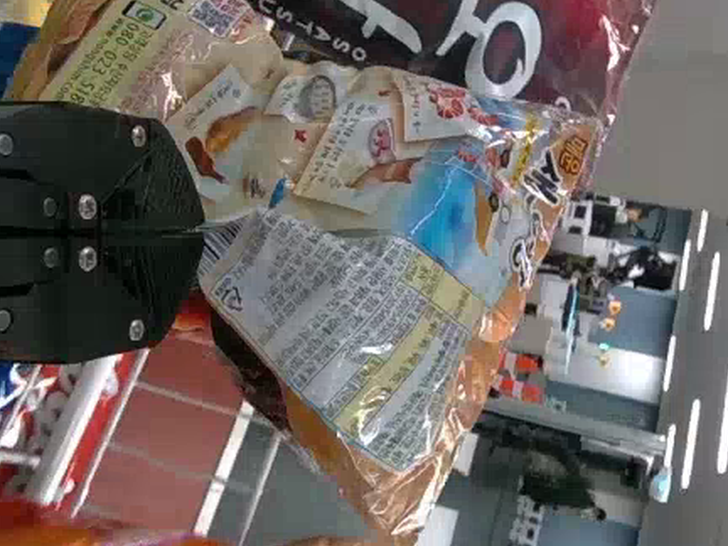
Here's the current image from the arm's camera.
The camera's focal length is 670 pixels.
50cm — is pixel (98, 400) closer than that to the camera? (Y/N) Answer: Y
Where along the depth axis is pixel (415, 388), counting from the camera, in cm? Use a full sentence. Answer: The estimated depth of pixel (415, 388) from the camera is 15.9cm.
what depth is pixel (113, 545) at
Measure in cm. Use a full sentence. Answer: Measured from the camera, pixel (113, 545) is 23.1cm away.
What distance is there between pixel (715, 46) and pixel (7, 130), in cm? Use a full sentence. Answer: Between pixel (715, 46) and pixel (7, 130), the distance is 172.1cm.
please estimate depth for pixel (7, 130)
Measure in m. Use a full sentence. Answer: The estimated depth of pixel (7, 130) from the camera is 0.115m.
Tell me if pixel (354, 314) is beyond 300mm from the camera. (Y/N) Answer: N
